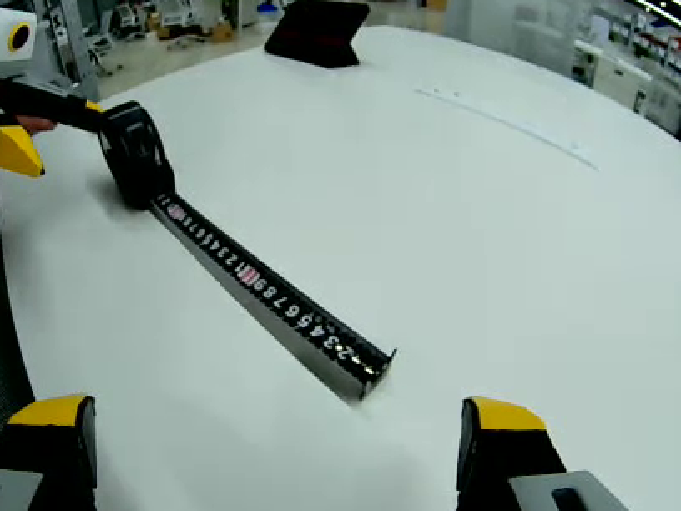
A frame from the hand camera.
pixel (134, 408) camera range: 16 centimeters
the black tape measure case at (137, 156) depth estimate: 25 centimeters
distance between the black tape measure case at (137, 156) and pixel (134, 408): 20 centimeters
